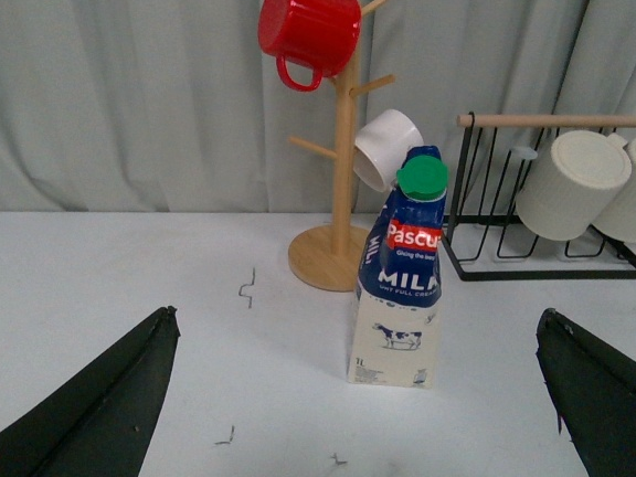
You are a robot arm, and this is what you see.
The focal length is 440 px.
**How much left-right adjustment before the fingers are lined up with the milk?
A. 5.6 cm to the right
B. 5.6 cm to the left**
A

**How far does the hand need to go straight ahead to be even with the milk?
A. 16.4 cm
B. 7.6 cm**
A

